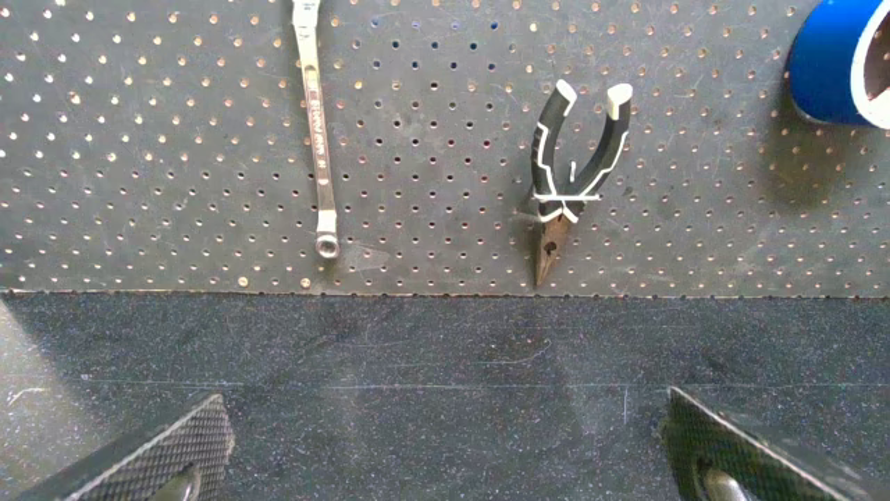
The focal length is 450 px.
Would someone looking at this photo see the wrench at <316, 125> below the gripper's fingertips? no
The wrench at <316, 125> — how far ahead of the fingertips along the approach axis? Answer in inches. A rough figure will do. 9 in
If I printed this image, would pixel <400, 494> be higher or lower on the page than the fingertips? lower
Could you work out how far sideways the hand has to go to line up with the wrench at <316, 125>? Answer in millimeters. left 97 mm
